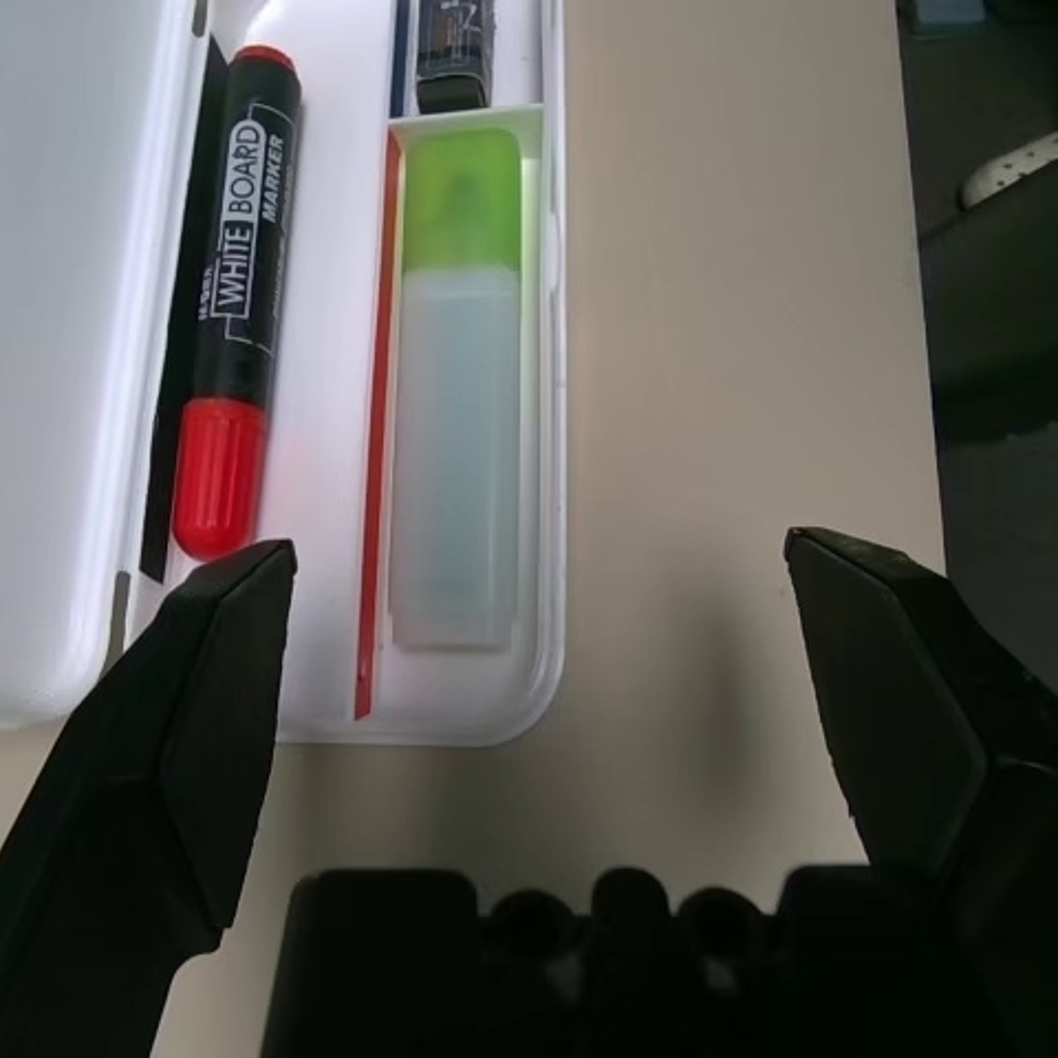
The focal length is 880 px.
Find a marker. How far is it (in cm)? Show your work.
Location: (223, 417)
Endpoints: (201, 299), (277, 308)
Apparent span = sqrt((277 - 201)^2 + (308 - 299)^2) = 77 px
Actual span ≈ 1.6 cm
Depth = focal length * actual span / apparent span = 880 * 1.6 / 77 = 18.3 cm
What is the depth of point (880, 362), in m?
0.176
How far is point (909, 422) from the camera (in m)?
0.171
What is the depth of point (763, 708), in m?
0.161
